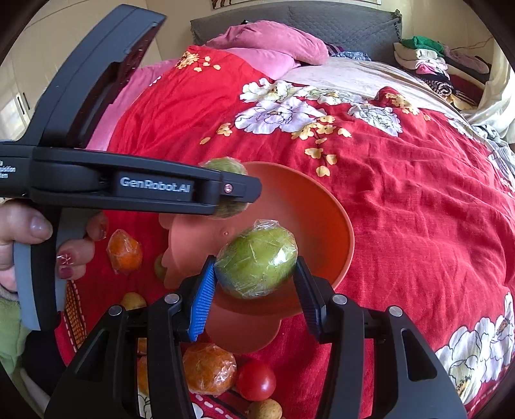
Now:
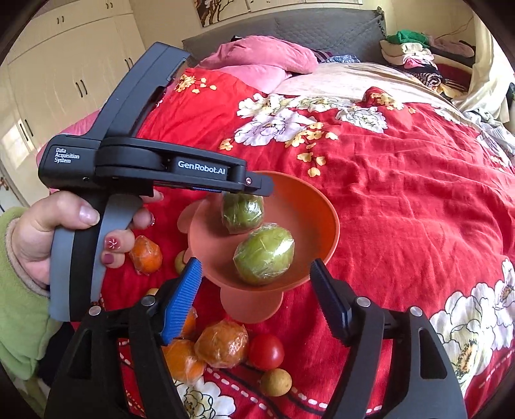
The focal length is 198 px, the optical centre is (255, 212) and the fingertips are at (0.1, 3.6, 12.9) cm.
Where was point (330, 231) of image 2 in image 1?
[342, 242]
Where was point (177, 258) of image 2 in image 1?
[156, 260]
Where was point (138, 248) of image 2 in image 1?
[116, 245]
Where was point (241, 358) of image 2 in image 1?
[227, 388]
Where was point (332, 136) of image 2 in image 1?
[345, 132]
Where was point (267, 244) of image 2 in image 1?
[258, 251]
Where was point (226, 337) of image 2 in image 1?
[210, 366]
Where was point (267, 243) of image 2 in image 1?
[259, 251]
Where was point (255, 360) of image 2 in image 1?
[242, 390]
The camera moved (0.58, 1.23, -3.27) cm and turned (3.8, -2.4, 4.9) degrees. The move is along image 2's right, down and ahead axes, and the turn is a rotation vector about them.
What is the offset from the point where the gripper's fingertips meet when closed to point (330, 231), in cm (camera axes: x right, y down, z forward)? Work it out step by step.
Match in image 1: (342, 242)
Lens distortion: too large to triangulate
Depth ≈ 15.8 cm
Right of the camera ≈ 6.4 cm
Down from the camera ≈ 1.6 cm
From the fingertips = (right, down, depth) − fingertips = (6.4, 1.6, 15.8) − (0.1, 3.6, 12.9) = (6.3, -2.0, 2.9) cm
Between the fingers? no
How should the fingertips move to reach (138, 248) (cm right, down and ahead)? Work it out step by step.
Match in image 1: (116, 245)
Lens distortion: too large to triangulate
Depth ≈ 18.5 cm
Right of the camera ≈ -12.6 cm
Down from the camera ≈ 3.9 cm
From the fingertips = (right, down, depth) − fingertips = (-12.6, 3.9, 18.5) − (0.1, 3.6, 12.9) = (-12.7, 0.3, 5.6) cm
Between the fingers? no
